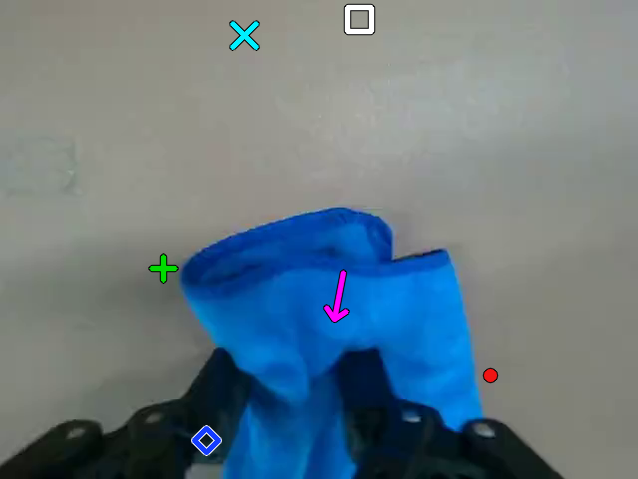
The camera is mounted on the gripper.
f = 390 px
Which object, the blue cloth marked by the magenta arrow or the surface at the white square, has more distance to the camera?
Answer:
the surface at the white square
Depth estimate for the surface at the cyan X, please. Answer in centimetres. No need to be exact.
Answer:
15 cm
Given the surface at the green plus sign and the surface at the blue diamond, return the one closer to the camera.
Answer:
the surface at the blue diamond
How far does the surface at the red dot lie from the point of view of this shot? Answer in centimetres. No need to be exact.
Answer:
18 cm
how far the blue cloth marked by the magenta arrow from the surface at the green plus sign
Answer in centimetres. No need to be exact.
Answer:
8 cm
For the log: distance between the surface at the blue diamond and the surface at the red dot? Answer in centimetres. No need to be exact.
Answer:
14 cm
